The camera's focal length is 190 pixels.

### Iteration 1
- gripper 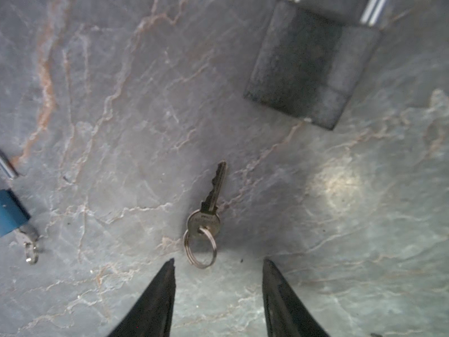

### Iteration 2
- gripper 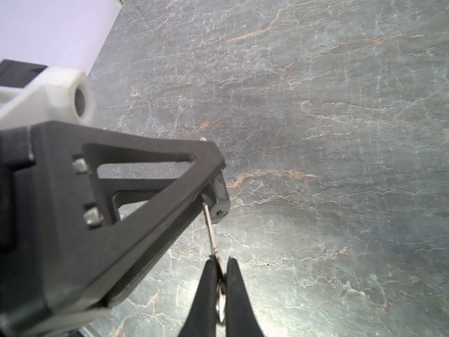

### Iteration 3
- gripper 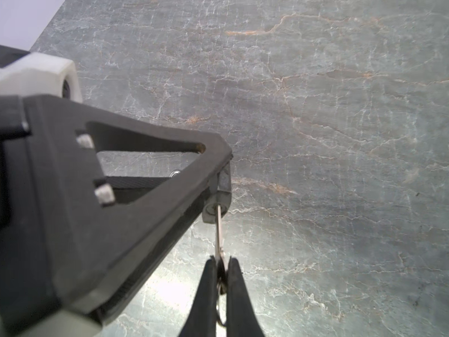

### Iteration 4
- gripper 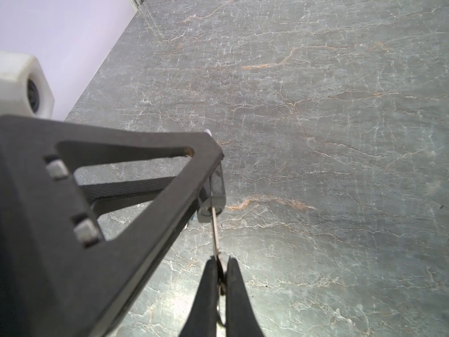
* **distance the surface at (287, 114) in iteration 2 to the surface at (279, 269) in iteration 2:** 20 cm.
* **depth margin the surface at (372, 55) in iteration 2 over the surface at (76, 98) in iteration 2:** 14 cm.
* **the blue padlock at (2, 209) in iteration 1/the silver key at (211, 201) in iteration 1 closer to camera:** The silver key.
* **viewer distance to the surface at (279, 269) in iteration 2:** 23 cm.
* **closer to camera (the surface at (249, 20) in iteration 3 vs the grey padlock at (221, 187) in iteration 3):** The grey padlock at (221, 187) in iteration 3.
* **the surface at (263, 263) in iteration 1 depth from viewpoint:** 10 cm.
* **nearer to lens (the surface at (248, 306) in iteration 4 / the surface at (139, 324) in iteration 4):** The surface at (248, 306) in iteration 4.
